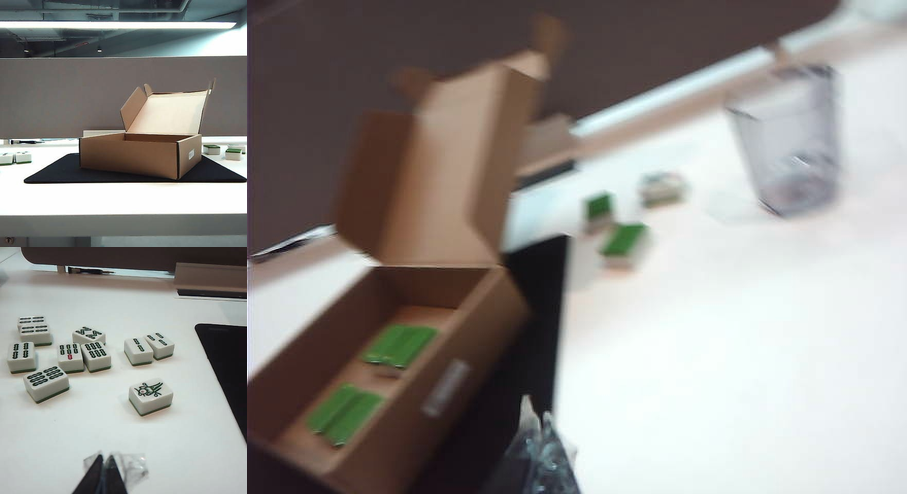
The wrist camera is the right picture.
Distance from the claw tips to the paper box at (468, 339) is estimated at 28.1cm.
